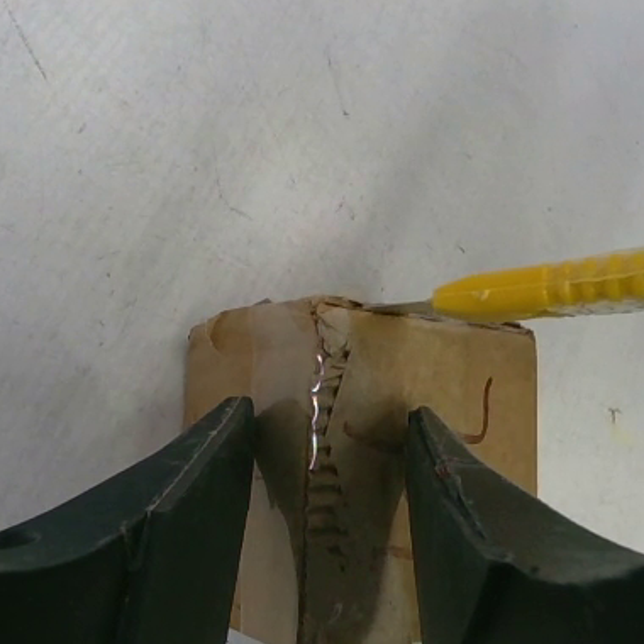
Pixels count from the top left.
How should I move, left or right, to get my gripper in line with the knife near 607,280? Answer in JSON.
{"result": "right"}

